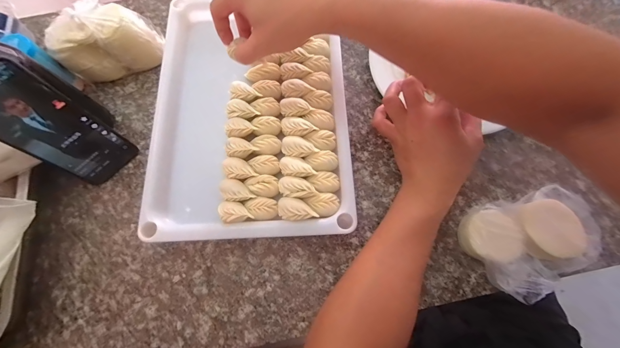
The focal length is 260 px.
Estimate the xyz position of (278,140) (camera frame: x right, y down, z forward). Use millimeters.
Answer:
(-42, -45, 353)

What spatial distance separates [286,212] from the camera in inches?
12.24

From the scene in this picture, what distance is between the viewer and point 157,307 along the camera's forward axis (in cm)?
33.1

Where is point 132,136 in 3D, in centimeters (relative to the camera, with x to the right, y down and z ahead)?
(-27.1, -5.7, 39.9)

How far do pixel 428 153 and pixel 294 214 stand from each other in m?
0.17

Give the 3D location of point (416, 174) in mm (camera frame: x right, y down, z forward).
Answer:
(127, 1, 311)

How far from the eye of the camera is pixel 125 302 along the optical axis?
0.33 metres

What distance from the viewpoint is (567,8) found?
44.3 cm

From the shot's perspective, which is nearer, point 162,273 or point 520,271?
point 520,271

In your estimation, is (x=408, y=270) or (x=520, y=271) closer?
(x=408, y=270)

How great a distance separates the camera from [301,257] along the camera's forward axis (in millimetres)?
343

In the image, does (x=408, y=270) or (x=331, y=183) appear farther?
(x=331, y=183)

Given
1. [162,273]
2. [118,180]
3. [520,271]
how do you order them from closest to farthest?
[520,271]
[162,273]
[118,180]

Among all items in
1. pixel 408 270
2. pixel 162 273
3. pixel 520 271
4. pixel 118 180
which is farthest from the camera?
pixel 118 180

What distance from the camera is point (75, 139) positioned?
327 mm

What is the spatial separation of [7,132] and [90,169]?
0.09 meters

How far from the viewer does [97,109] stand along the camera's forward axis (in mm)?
383

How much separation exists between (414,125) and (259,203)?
20.9cm

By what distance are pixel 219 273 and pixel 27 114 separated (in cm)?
27.9

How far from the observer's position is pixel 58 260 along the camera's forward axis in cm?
35.0

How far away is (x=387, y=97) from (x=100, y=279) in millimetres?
439

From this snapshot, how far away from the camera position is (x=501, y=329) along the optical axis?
44.7 cm

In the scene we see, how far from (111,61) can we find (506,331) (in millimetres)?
776
